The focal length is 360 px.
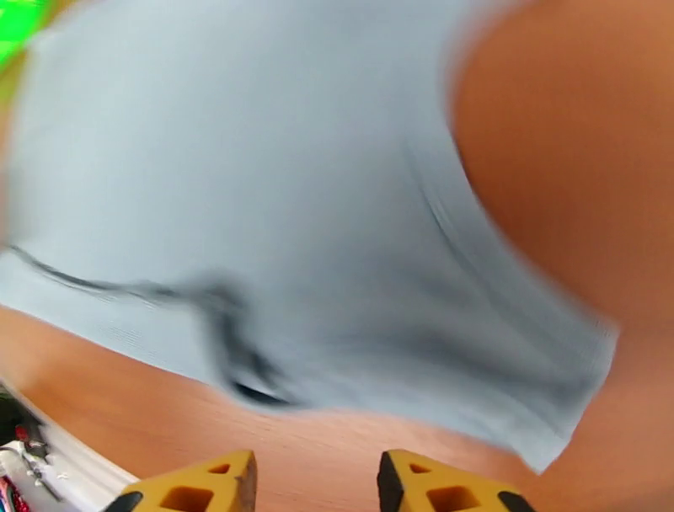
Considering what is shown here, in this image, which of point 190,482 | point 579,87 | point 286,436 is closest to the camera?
point 190,482

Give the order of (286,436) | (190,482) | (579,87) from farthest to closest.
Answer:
1. (286,436)
2. (579,87)
3. (190,482)

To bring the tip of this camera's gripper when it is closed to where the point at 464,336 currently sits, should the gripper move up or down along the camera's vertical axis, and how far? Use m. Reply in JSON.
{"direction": "up", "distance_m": 0.025}

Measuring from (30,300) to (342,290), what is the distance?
0.983 feet

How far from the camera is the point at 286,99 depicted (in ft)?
0.495

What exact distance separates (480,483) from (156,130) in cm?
22.0

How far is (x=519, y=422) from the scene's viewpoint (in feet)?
0.448

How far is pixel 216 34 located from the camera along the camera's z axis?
0.520 feet

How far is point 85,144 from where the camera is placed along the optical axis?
0.197 metres

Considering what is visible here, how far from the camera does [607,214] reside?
115 mm

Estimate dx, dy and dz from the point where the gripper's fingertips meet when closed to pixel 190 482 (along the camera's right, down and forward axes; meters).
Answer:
(-0.033, -0.003, -0.024)

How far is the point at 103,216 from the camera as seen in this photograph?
19.4 cm

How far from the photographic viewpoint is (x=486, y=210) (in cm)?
13.3

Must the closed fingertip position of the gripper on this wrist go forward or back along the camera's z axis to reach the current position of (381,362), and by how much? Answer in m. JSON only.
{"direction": "forward", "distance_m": 0.063}

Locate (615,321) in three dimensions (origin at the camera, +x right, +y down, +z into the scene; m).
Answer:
(0.133, 0.019, 0.118)

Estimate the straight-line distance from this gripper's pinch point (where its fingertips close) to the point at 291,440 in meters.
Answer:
0.091

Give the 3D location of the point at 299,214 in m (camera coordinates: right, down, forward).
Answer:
(-0.012, -0.029, 0.156)

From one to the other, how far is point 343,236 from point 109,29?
26.6 centimetres

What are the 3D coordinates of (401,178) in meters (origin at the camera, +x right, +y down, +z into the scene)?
(0.031, -0.042, 0.141)

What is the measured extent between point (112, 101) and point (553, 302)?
28.6 centimetres

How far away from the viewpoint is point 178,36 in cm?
16.6

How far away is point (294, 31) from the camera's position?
0.479 feet

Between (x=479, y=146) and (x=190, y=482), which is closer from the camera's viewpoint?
(x=190, y=482)

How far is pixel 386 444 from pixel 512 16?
8.75 inches

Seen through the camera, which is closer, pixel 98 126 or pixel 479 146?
pixel 479 146

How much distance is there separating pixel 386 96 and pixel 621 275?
0.135 meters

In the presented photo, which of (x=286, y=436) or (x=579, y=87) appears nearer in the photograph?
(x=579, y=87)
